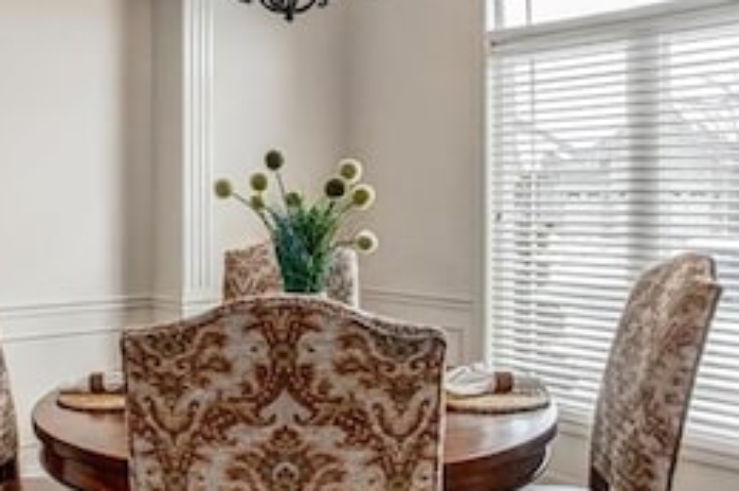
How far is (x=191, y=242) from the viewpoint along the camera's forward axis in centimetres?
424

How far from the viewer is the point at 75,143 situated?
4144 millimetres

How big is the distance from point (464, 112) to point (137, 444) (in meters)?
3.00

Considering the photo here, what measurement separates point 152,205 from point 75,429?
234 cm

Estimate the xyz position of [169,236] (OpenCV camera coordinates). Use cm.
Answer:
(-92, -4, 428)

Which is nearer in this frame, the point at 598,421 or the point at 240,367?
the point at 240,367

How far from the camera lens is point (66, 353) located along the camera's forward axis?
4.14 metres

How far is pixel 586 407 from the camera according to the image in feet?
13.0

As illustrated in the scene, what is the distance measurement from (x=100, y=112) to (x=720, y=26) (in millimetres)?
2584

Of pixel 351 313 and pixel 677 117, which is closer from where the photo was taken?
pixel 351 313

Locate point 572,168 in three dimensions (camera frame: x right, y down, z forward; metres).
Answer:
(0.82, -0.32, 3.98)

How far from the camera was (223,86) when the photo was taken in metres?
4.34

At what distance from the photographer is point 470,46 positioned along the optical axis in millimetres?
4255

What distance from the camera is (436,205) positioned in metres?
4.44

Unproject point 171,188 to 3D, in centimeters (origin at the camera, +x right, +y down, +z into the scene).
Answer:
(-90, -26, 425)

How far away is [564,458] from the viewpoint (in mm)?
4055

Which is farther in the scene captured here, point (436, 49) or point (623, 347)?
point (436, 49)

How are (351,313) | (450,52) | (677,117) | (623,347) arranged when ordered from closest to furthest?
(351,313) < (623,347) < (677,117) < (450,52)

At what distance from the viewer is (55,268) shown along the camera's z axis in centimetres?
411

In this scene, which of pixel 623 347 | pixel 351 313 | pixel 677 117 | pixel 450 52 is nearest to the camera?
pixel 351 313

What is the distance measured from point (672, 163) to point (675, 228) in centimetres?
24

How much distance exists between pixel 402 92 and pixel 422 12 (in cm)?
39

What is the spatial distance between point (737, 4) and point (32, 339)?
10.0ft
